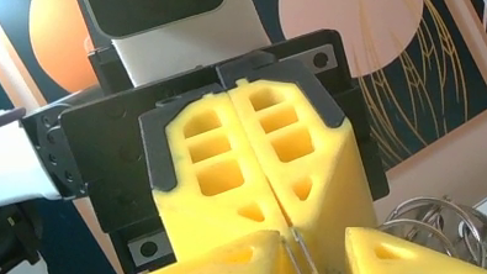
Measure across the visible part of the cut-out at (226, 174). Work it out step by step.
True size: about 1.0 cm
Edge pixels: (199, 184), (241, 170)
Size in the image = sqrt((241 - 199)^2 + (184 - 170)^2) = 44 px
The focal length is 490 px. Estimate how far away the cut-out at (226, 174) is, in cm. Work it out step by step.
Depth = focal length * true size / size in the image = 490 * 1.0 / 44 = 11.1 cm
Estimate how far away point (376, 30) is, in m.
0.842
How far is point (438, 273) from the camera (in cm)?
7.1
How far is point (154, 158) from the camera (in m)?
0.122
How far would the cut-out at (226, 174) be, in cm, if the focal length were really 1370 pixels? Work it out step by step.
Depth = focal length * true size / size in the image = 1370 * 1.0 / 44 = 31.1 cm
